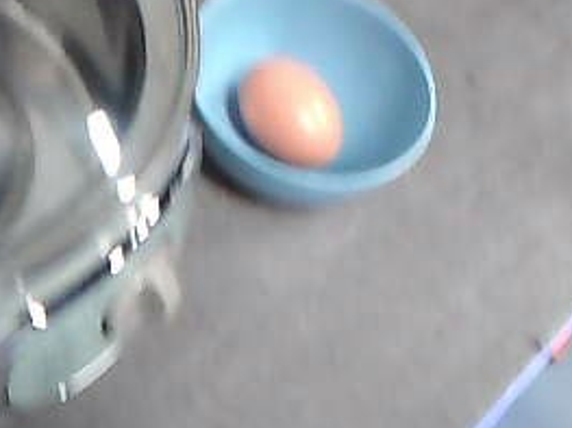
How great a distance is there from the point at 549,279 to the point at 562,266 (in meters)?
0.012

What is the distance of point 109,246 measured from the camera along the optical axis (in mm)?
313

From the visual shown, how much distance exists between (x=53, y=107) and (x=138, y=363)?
0.376 feet

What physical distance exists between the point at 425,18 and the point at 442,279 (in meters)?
0.164

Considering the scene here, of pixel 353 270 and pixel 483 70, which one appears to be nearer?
pixel 353 270

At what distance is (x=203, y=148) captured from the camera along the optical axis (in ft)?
1.569

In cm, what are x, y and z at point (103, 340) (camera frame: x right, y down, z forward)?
(-6.5, 4.5, 34.8)

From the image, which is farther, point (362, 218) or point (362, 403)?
point (362, 218)

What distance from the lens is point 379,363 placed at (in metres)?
0.447

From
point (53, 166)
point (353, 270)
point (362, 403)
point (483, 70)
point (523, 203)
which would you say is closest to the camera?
point (53, 166)

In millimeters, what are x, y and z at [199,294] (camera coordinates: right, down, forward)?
(-39, 36, 443)

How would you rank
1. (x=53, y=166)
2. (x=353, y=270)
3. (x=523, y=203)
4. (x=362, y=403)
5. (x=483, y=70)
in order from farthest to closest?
(x=483, y=70) → (x=523, y=203) → (x=353, y=270) → (x=362, y=403) → (x=53, y=166)

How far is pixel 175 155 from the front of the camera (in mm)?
335

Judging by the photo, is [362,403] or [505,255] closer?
[362,403]

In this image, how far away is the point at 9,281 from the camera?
28.7cm

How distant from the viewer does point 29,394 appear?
0.341m

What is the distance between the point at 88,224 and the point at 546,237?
0.922ft

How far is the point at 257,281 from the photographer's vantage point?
1.488ft

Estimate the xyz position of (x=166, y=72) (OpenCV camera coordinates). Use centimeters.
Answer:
(-4.2, -4.9, 34.6)

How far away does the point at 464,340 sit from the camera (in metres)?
0.465

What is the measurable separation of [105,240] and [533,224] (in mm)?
271

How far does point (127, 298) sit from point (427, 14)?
301mm

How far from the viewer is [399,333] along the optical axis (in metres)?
0.458
